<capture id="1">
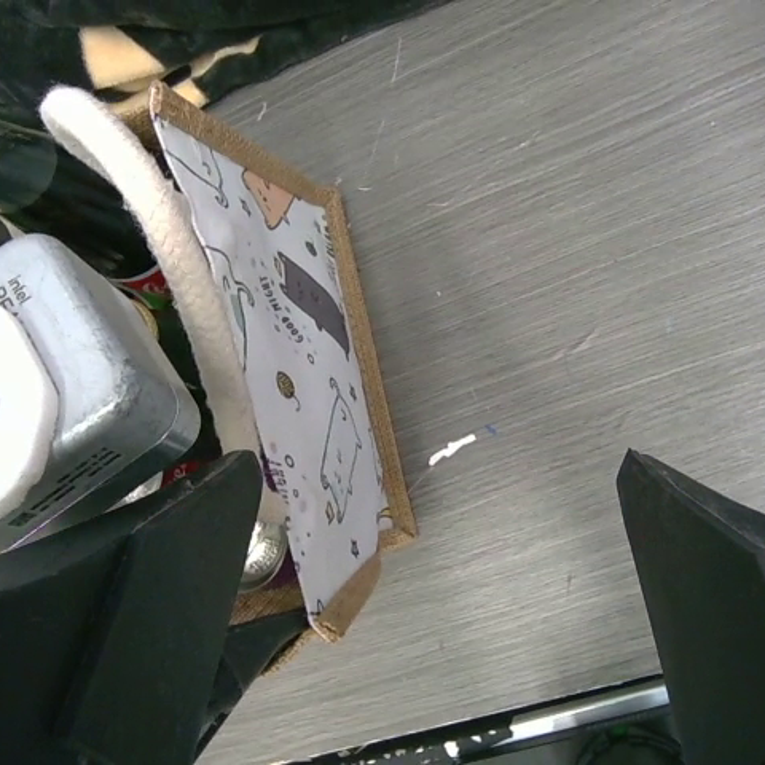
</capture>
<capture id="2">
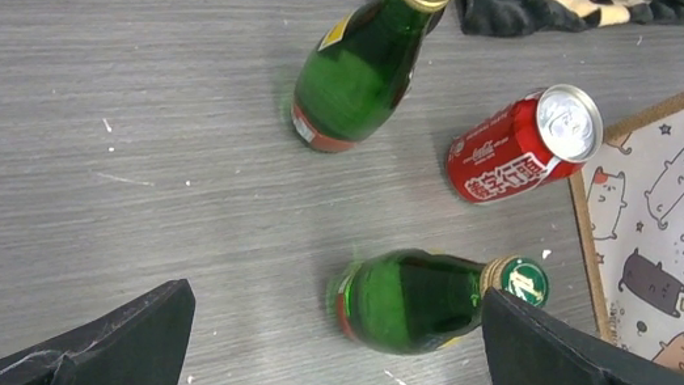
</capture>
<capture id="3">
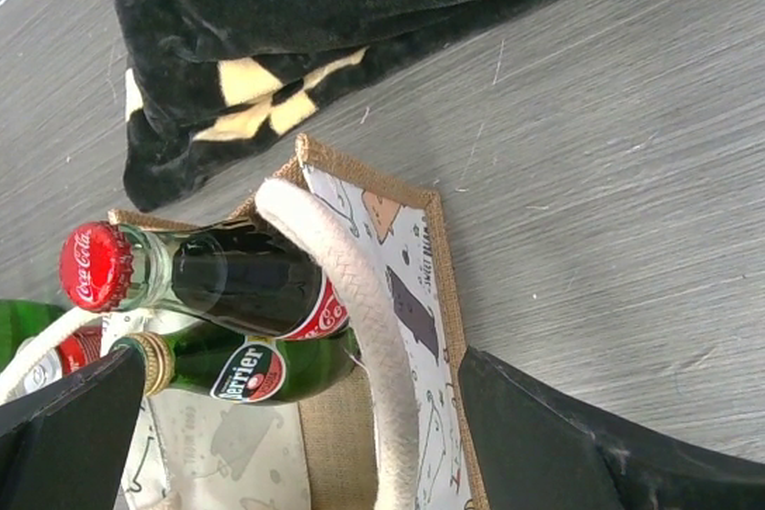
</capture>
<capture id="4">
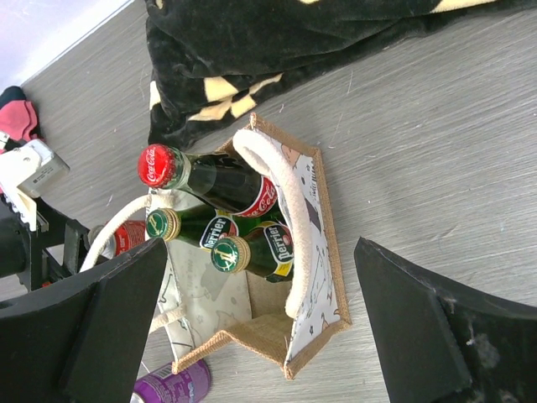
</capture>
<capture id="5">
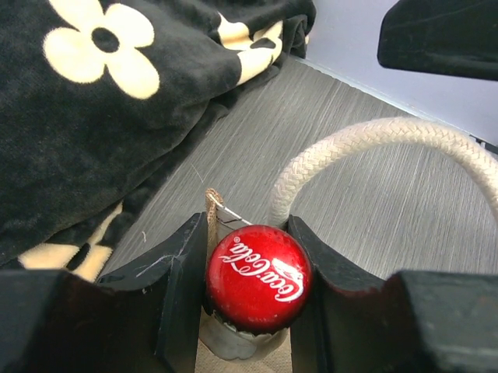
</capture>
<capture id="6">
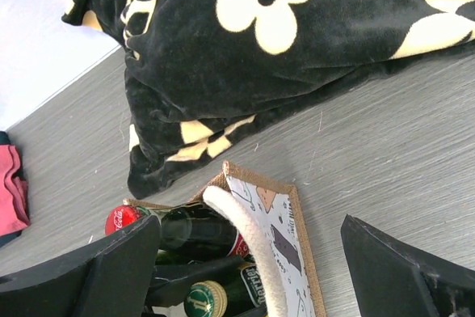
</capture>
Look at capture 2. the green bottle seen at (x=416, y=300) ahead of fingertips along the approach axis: 6.7 cm
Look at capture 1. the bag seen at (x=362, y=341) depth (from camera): 37.1 cm
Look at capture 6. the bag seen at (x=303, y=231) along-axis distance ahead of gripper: 12.2 cm
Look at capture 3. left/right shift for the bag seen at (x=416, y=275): 6.4 cm to the right
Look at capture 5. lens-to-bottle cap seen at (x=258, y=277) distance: 8.7 cm
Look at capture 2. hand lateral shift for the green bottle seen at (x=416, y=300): 4.1 cm to the right
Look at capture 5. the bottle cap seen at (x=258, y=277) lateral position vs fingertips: 0.5 cm to the right
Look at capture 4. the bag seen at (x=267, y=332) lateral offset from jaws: 0.5 cm to the right
